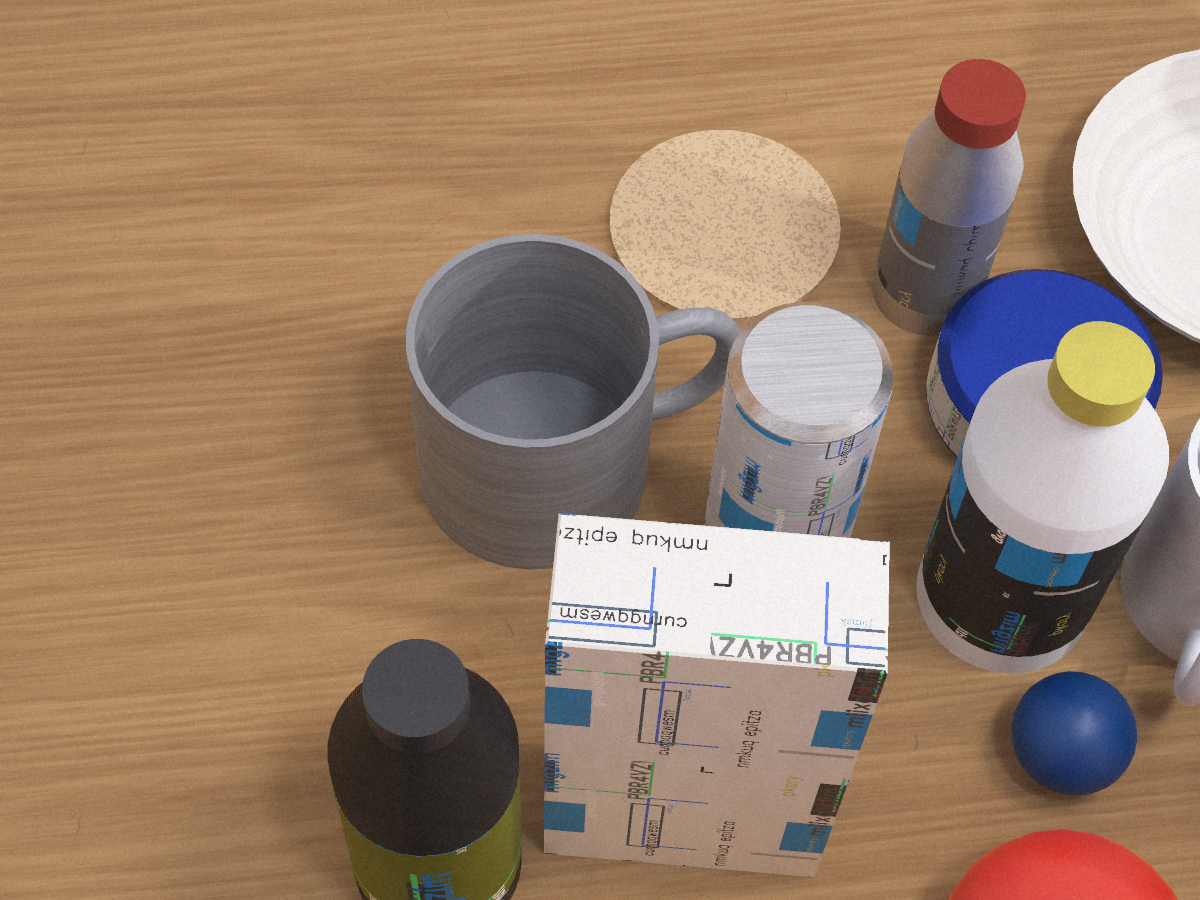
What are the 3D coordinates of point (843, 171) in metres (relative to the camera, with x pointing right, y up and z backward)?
(0.101, 0.116, -0.868)

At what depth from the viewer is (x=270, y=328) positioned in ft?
2.700

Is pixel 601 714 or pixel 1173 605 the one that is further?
pixel 1173 605

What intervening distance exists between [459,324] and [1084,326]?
0.235m

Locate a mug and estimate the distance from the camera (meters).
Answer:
[541, 376], 0.810 meters

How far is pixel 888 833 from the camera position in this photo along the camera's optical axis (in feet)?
2.382

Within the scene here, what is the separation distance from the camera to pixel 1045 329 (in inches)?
31.10

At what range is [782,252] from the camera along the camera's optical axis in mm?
842

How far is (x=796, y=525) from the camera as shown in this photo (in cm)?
70.1

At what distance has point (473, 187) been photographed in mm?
859

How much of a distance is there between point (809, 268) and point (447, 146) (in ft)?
0.526

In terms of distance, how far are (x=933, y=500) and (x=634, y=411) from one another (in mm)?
146

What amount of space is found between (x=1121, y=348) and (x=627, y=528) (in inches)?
6.63

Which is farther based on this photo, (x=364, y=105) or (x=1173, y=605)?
(x=364, y=105)

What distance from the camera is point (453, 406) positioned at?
31.60 inches

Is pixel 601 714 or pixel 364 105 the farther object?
pixel 364 105

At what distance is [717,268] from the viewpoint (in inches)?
32.97

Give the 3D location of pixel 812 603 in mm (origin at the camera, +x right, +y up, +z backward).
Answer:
(59, -42, -574)
